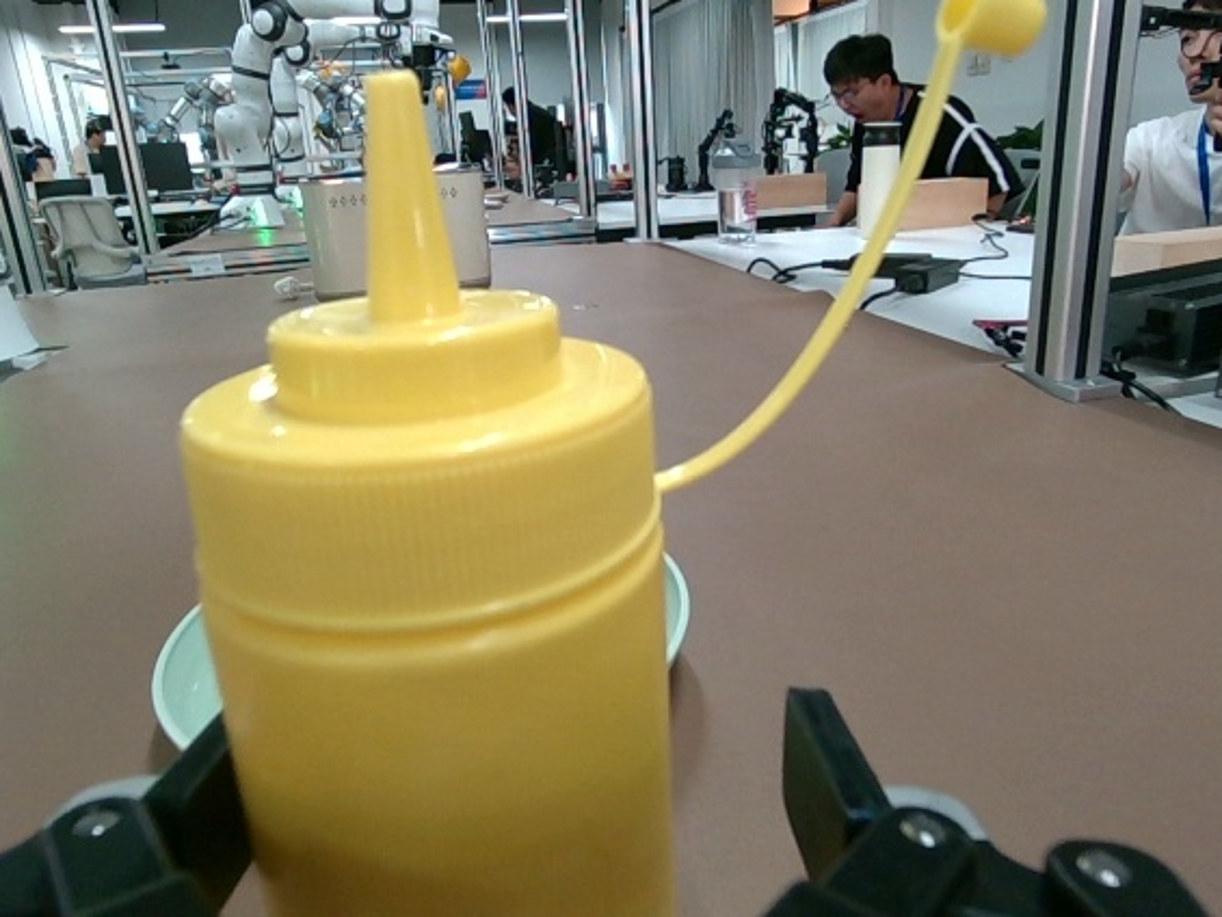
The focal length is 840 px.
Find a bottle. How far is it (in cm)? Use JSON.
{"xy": [420, 494], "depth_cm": 8.1}
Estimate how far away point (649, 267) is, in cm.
137.7
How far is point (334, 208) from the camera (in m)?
1.112
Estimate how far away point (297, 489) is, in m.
0.081
